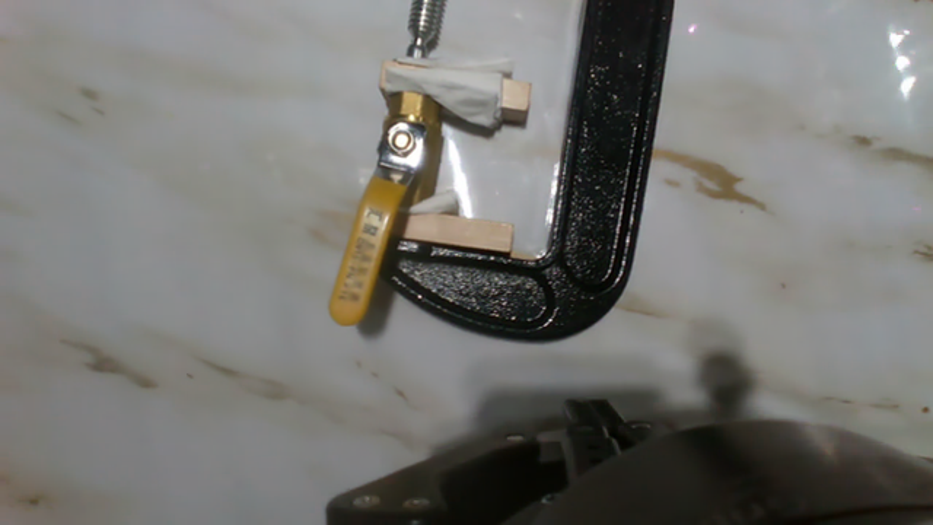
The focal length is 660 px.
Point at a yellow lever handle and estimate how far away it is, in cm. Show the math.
Position in the image: (381, 203)
Endpoints: (341, 324), (388, 182)
Span in pixels = √((388 - 341)² + (324 - 182)²) = 150 px
Physical span ≈ 6.7 cm
Distance from the camera = focal length × physical span / span in pixels = 660 × 6.7 / 150 = 29.5 cm
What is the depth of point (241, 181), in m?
0.355
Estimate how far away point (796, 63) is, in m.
0.355
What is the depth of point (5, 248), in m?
0.355
